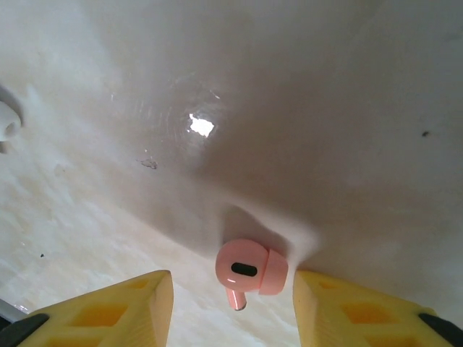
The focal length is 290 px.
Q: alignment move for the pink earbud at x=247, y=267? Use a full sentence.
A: You point straight at the pink earbud at x=247, y=267 after moving 0.4 centimetres right and 1.4 centimetres up.
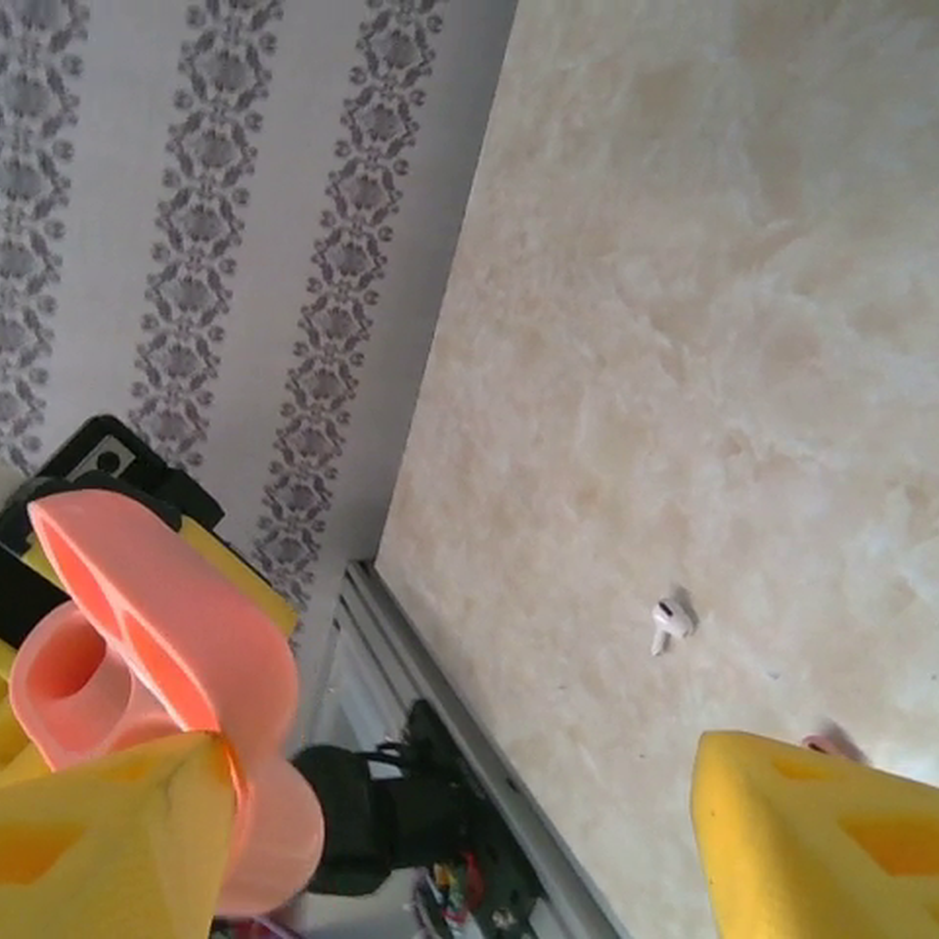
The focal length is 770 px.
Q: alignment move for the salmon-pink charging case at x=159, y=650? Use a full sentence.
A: You point straight at the salmon-pink charging case at x=159, y=650 after moving 4.0 centimetres left and 0.9 centimetres up.
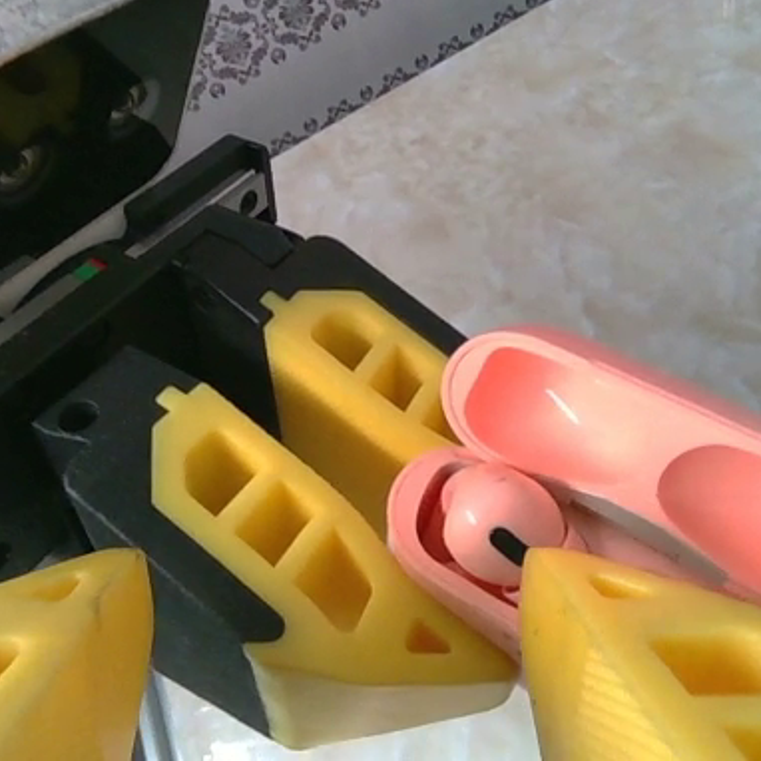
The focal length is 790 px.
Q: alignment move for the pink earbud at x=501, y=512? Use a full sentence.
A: You point straight at the pink earbud at x=501, y=512 after moving 2.1 centimetres right and 0.3 centimetres up.
